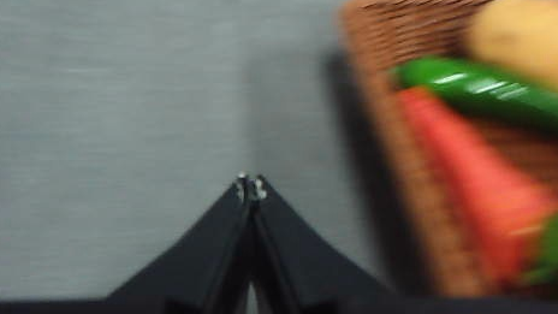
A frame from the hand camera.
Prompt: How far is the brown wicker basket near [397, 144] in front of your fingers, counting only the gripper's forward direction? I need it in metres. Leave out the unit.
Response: 0.109

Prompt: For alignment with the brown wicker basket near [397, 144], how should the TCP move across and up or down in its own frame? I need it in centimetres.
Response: right by 6.7, then down by 4.2

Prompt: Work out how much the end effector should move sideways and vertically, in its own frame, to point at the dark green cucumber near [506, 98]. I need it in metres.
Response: right by 0.151, then down by 0.050

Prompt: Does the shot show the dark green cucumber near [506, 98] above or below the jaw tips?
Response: above

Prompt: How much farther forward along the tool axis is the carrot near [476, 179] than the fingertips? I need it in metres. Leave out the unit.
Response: 0.108

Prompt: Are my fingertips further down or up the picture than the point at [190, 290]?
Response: up

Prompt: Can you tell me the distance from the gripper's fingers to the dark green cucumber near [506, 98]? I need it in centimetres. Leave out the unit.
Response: 24.5

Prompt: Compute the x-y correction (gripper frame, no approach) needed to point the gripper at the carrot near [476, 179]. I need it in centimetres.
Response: right by 10.5, then down by 6.0

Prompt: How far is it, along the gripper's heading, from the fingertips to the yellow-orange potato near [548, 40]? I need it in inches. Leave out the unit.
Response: 7.8

